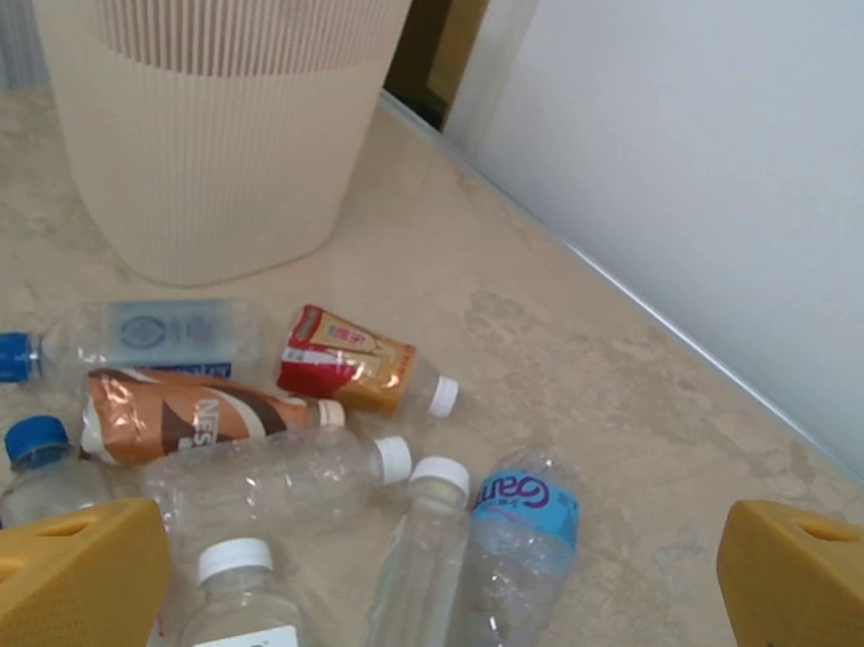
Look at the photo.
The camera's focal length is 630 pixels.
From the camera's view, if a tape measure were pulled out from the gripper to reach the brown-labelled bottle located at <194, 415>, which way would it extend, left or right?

Left

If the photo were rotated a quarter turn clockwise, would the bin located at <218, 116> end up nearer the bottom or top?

Top

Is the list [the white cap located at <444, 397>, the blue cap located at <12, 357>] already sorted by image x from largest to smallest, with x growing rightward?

Yes

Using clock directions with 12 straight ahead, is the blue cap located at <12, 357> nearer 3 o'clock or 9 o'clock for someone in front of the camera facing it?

3 o'clock

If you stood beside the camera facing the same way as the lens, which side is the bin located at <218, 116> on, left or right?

Left

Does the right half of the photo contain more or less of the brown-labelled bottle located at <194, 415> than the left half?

Less

